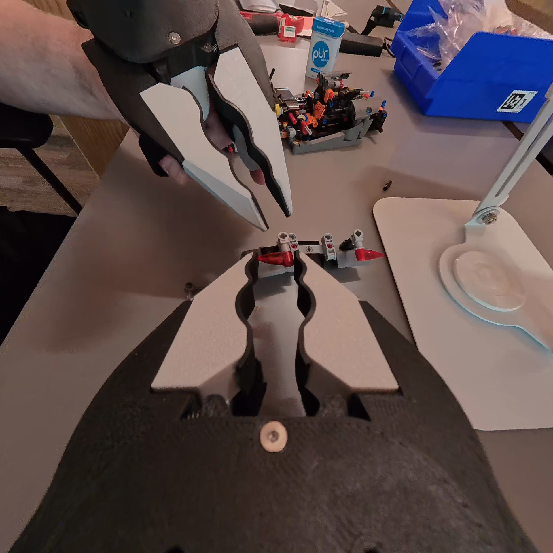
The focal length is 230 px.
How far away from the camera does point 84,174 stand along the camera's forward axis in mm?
1341

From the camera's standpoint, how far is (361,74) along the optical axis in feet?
1.490

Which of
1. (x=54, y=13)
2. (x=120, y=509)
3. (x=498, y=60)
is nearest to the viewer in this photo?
(x=120, y=509)

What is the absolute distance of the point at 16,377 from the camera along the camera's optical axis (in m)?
0.154

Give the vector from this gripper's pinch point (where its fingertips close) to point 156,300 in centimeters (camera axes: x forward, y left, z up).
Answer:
(3.6, 9.8, -3.4)

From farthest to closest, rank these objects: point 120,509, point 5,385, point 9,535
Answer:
point 5,385
point 9,535
point 120,509

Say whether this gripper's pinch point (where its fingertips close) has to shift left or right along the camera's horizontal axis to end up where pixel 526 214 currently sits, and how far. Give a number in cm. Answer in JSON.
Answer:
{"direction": "right", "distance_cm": 30.0}

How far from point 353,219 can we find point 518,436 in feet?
0.696

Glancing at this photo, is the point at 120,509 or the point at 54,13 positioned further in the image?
the point at 54,13

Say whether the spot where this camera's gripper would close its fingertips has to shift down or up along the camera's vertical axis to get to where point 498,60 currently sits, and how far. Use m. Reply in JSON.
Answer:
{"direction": "up", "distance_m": 0.280}

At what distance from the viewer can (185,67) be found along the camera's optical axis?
144 mm

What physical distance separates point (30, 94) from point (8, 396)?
0.903ft

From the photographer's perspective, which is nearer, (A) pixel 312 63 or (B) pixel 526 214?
(B) pixel 526 214

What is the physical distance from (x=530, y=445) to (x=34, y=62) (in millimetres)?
490

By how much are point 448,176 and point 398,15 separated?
673 mm

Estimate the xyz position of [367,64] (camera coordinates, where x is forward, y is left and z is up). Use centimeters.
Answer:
(48.3, -18.9, 44.0)

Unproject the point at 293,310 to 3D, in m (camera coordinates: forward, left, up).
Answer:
(0.194, -0.014, -0.028)

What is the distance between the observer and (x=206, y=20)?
0.431ft

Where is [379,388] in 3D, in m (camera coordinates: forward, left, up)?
(0.063, -0.028, -0.031)

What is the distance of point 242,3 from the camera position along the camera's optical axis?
2.007 ft

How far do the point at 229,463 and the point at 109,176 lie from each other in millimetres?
311

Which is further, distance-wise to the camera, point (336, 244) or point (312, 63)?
point (312, 63)

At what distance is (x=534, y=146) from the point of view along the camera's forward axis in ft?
0.582

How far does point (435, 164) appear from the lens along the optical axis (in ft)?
1.045

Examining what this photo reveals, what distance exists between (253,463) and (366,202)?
277 mm

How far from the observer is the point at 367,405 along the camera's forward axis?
0.194 ft

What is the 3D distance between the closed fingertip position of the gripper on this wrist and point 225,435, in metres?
0.115
